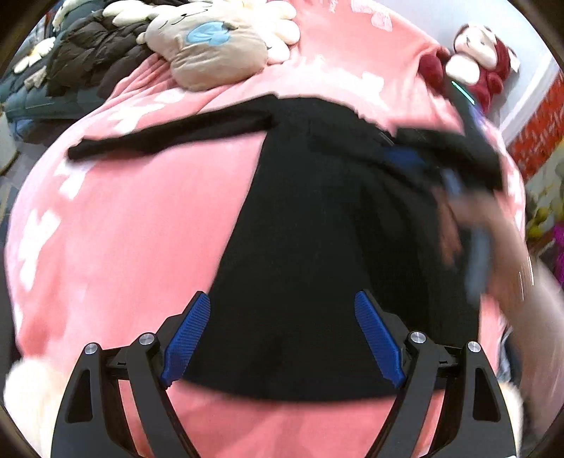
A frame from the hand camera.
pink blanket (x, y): x=140, y=229
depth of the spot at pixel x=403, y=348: 0.066 metres
